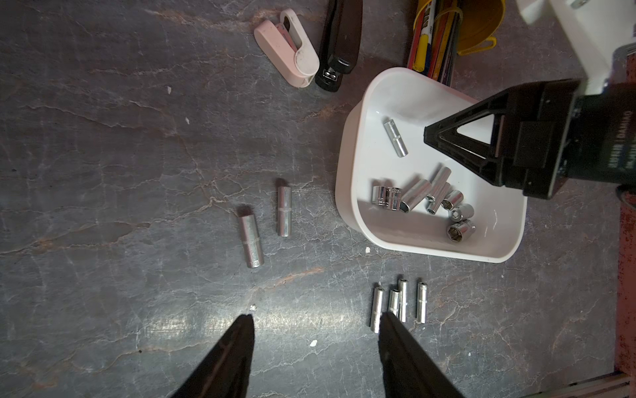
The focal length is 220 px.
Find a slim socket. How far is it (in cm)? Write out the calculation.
Location: (250, 238)
Opposite edges: (245, 215), (256, 267)
Size in the image = sqrt((256 - 245)**2 + (267 - 215)**2) = 53 px
Actual size ~ 4.9 cm
Depth = focal length * actual size / size in the image = 220 * 4.9 / 53 = 20.3 cm
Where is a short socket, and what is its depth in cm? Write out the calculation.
Location: (460, 231)
Opposite edges: (449, 237), (473, 224)
Size in the image = sqrt((473 - 449)**2 + (237 - 224)**2) = 27 px
Actual size ~ 3.6 cm
Depth = focal length * actual size / size in the image = 220 * 3.6 / 27 = 29.3 cm
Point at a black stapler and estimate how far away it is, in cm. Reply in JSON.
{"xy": [343, 24], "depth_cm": 22.0}
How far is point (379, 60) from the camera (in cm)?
28.4
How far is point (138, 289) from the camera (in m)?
0.196
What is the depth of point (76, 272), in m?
0.182
